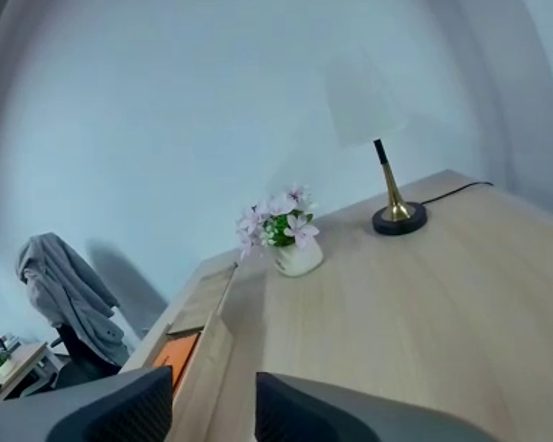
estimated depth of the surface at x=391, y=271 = 378 millimeters
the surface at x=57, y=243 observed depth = 771 millimeters
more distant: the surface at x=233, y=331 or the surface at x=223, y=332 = the surface at x=233, y=331
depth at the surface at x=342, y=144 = 490 millimeters
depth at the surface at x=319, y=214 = 769 millimeters
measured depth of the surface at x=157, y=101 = 688 millimeters
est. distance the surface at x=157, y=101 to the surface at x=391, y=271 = 876 millimeters
